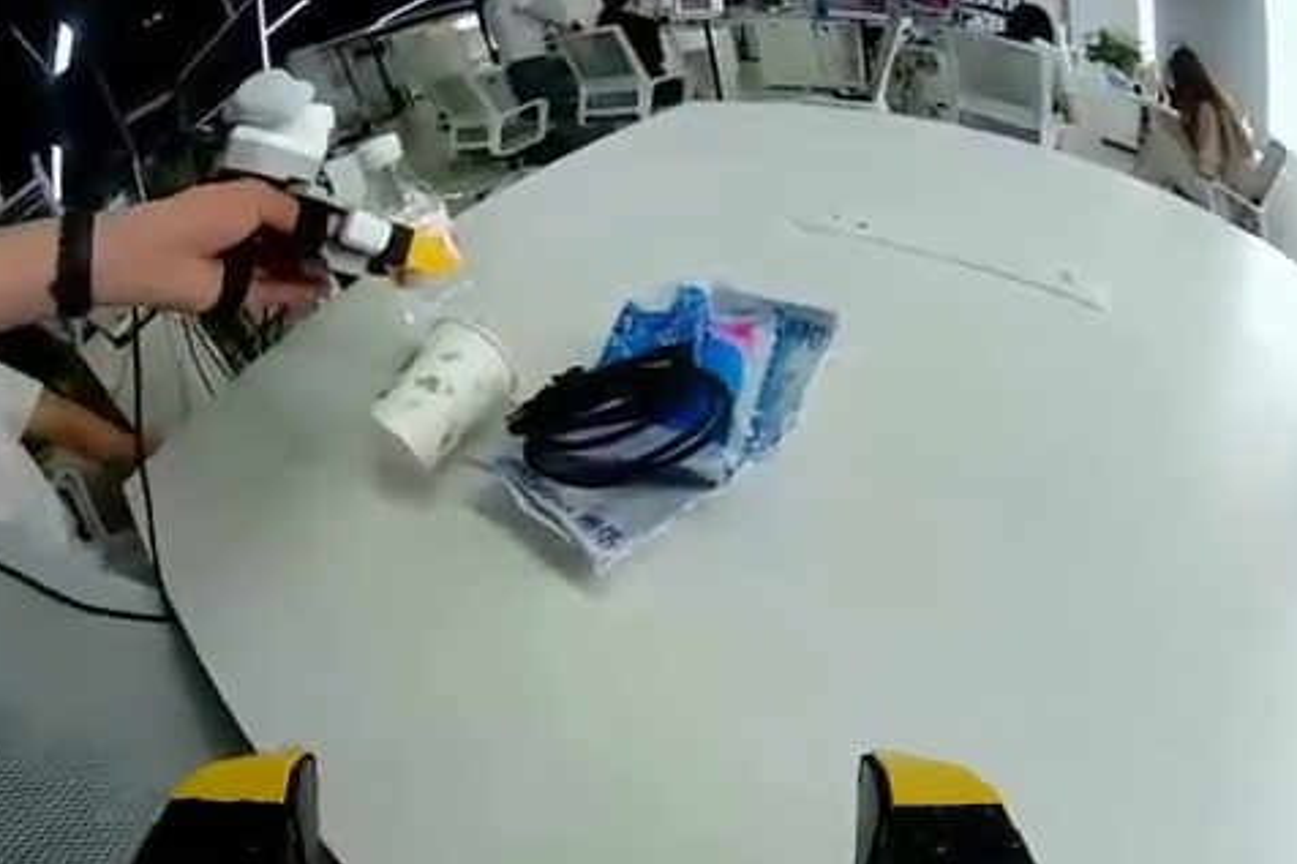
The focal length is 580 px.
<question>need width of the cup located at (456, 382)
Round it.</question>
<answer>5 cm</answer>
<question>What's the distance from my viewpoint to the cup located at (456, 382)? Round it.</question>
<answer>Roughly 32 cm from the viewpoint.</answer>
